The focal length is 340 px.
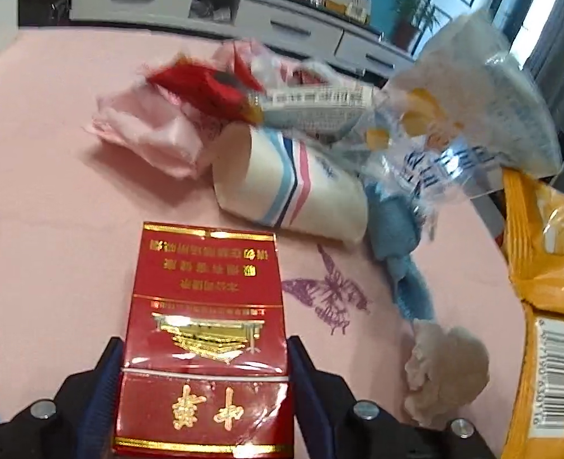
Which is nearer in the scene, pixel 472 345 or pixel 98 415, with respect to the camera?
pixel 98 415

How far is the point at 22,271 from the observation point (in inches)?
5.12

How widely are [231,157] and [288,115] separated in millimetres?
52

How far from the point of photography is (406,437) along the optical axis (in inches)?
2.65

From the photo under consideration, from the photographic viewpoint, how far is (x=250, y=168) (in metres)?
0.178

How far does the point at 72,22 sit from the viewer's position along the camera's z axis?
128.2cm

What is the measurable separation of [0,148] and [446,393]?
12.56 inches

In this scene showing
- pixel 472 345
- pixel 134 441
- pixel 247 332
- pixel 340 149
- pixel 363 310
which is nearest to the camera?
pixel 134 441

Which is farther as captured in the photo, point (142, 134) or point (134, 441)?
point (142, 134)

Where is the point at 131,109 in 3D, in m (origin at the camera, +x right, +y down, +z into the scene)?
(-0.086, -0.073, 0.182)

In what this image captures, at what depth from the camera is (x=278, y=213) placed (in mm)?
196

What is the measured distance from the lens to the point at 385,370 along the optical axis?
17.7 cm

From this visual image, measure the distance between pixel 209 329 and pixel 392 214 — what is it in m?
0.153

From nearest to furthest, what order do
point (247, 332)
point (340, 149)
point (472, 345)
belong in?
point (247, 332), point (472, 345), point (340, 149)

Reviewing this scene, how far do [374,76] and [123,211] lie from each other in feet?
7.336

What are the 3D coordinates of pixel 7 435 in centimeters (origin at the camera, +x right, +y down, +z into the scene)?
(-5.8, 4.6, 4.7)

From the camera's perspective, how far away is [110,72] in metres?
0.288

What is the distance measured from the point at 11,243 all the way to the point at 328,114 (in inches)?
7.96

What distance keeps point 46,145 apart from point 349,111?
0.670ft

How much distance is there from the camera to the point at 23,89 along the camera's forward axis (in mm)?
227

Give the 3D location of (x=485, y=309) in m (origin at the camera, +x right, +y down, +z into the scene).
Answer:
(0.183, 0.063, 0.258)

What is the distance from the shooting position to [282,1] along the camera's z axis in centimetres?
152.7

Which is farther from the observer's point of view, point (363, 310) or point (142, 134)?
point (363, 310)
